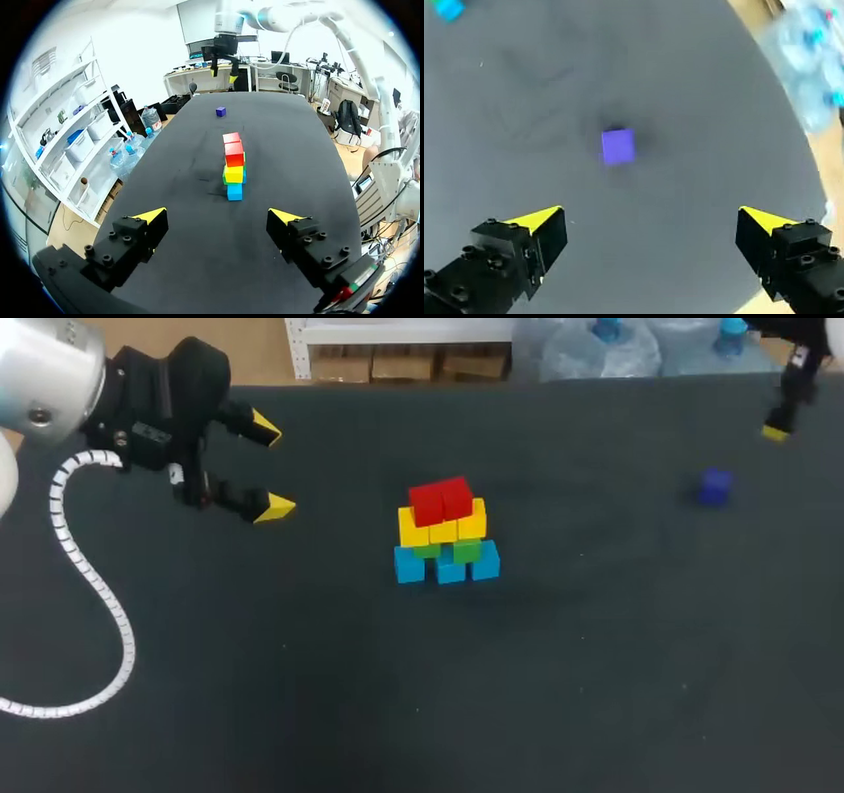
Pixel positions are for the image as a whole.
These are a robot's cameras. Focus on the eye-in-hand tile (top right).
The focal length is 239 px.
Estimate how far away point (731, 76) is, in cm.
29.0
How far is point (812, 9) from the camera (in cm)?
87.9
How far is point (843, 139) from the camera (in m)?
1.270
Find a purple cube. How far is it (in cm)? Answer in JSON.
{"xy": [617, 145], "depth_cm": 21.9}
